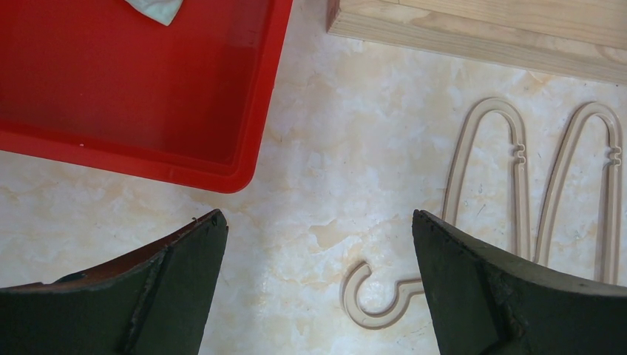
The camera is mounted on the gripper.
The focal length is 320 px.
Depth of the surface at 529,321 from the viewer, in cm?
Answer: 6.7
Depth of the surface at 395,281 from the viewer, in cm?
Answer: 35.4
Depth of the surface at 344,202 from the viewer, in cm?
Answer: 34.0
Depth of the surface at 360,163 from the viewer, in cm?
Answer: 34.2
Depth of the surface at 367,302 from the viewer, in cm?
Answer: 34.9
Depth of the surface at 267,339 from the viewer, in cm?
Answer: 32.9
